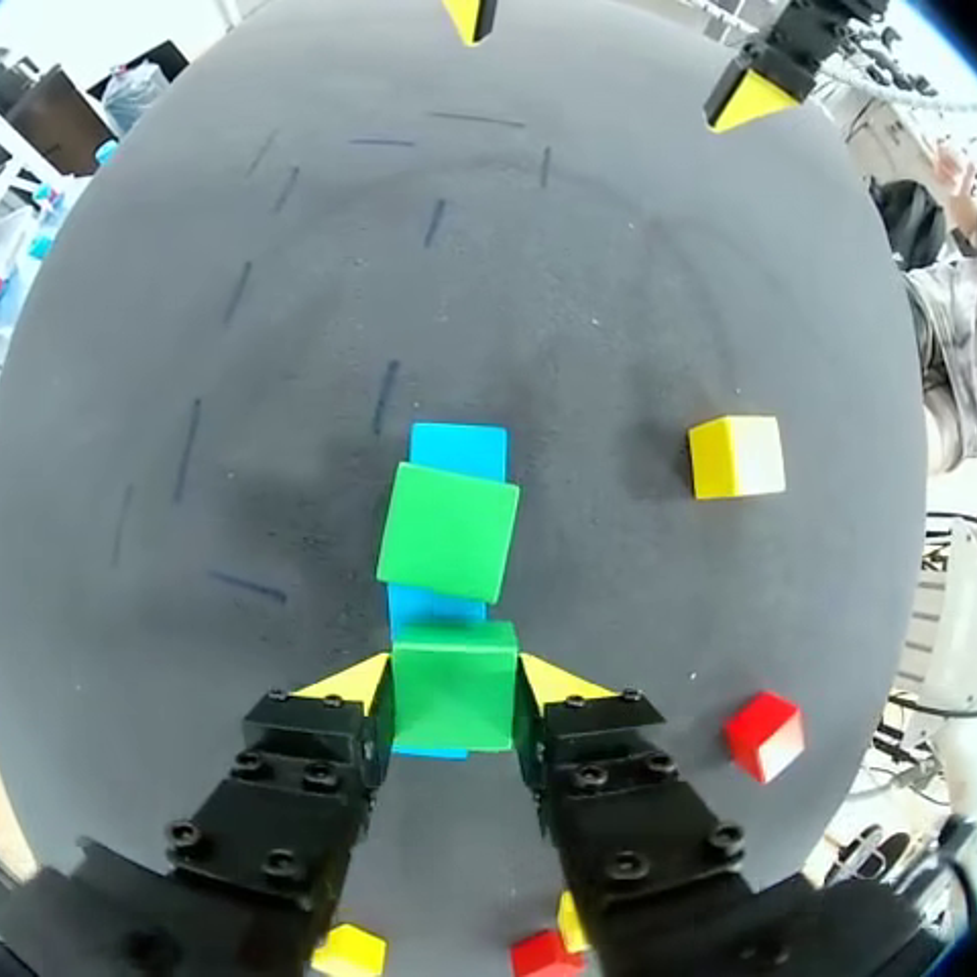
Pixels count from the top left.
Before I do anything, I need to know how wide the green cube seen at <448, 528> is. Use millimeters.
31 mm

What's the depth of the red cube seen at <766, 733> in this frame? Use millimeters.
133 mm

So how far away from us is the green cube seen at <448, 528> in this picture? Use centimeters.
10.6 cm

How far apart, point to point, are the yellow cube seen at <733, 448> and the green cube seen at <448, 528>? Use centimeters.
11.3 cm

